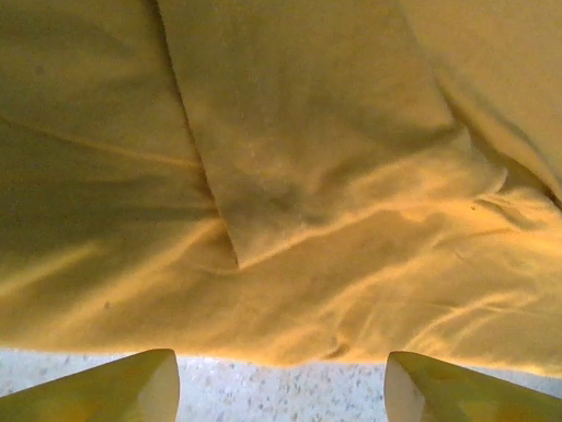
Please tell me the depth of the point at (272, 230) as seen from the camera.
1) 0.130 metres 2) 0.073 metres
1)
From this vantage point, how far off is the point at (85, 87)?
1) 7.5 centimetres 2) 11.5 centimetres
2)
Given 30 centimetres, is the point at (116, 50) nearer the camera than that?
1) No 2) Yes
2)
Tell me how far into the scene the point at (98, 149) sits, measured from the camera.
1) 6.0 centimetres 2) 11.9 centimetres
2)
